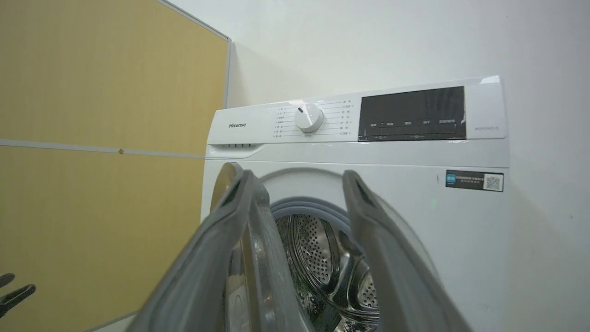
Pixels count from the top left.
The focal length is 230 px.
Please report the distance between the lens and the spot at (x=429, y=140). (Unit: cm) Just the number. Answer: 33.6
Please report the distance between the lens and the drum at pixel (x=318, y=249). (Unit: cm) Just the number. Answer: 46.3
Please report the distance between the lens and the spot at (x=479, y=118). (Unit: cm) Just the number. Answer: 30.7
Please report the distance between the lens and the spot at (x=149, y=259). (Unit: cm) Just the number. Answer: 97.1
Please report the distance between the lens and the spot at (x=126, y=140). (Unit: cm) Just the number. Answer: 87.2
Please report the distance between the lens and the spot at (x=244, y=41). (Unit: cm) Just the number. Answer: 114.9
